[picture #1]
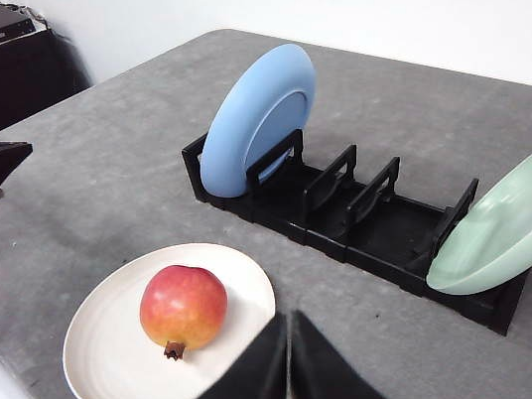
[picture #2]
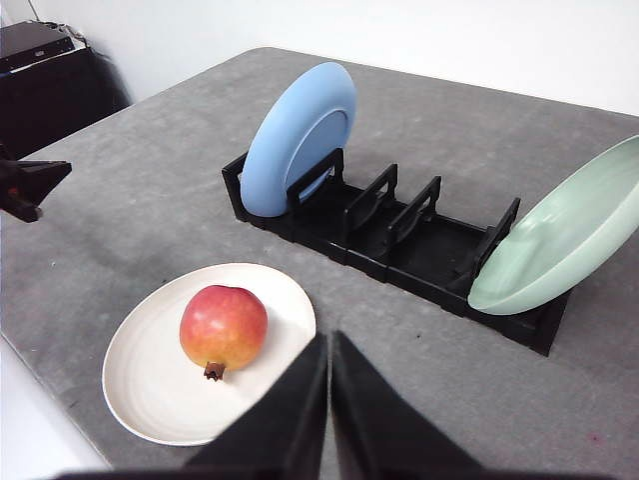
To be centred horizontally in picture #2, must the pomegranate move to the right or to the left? right
